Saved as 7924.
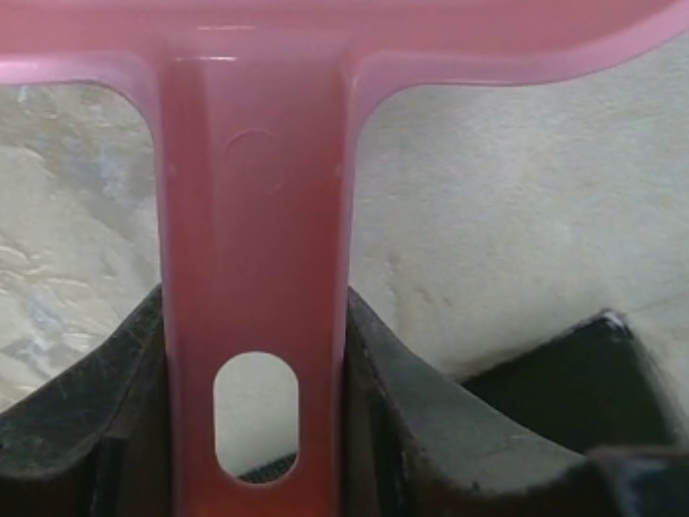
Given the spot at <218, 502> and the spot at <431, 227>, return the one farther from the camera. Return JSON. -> {"estimate": "spot at <431, 227>"}
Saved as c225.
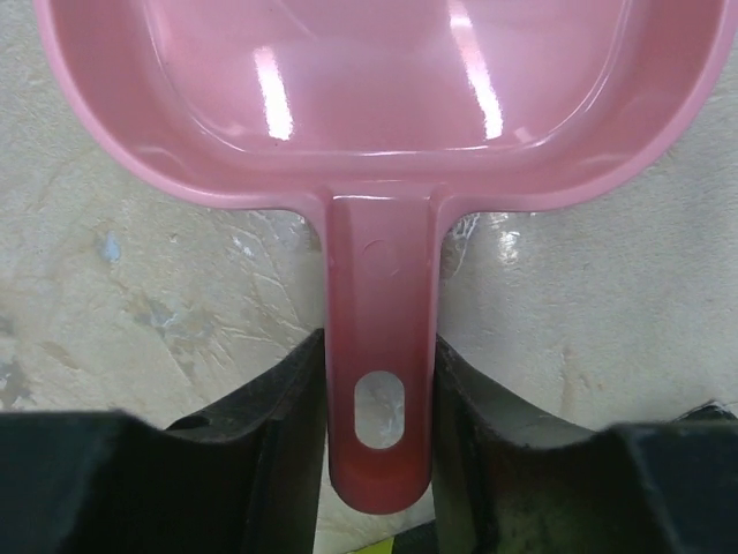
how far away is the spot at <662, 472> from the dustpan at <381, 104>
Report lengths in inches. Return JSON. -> {"estimate_in": 4.1}
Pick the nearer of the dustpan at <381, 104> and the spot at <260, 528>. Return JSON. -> {"estimate": "spot at <260, 528>"}
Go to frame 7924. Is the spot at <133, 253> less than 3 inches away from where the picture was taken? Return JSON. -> {"estimate": false}
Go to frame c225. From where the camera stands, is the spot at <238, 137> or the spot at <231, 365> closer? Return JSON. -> {"estimate": "spot at <238, 137>"}
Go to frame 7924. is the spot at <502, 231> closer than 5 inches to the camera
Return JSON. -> {"estimate": false}
